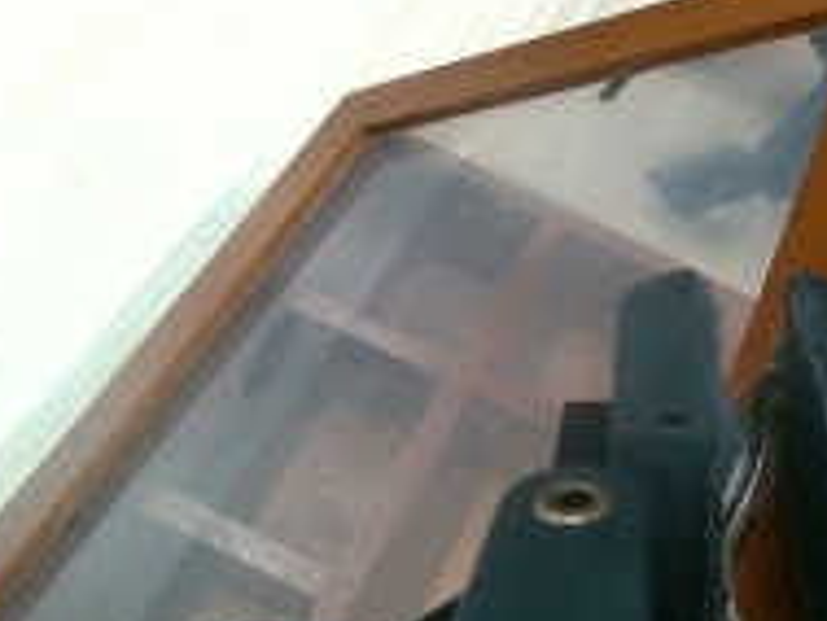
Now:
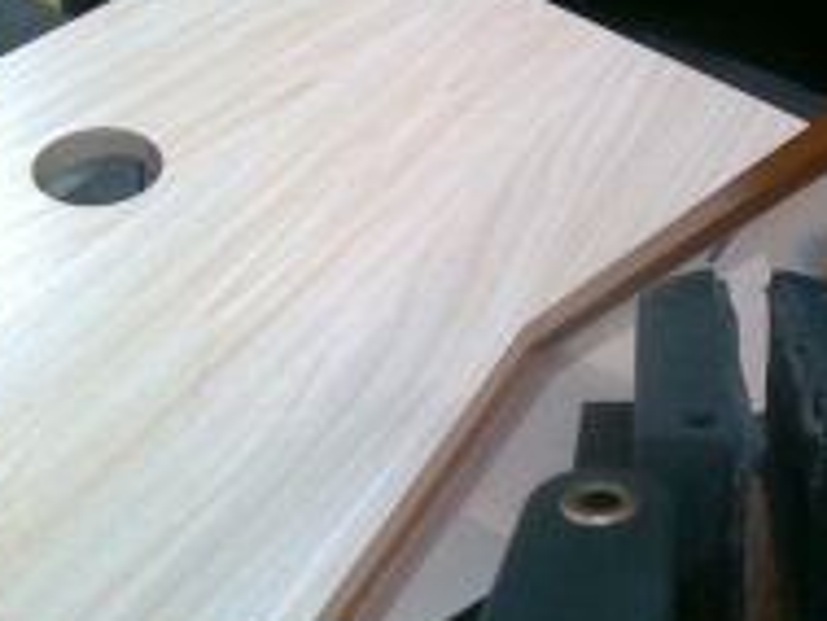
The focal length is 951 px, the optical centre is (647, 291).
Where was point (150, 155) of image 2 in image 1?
out of view
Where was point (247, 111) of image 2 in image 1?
out of view
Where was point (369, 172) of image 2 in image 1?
out of view
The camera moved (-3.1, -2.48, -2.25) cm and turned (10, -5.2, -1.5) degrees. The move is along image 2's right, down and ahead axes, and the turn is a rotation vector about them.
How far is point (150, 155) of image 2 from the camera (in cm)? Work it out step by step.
In image 1: out of view, so can't triangulate
Depth by eye ≈ 42.3 cm
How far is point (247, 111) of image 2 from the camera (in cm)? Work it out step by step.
In image 1: out of view, so can't triangulate
Depth by eye ≈ 45.2 cm
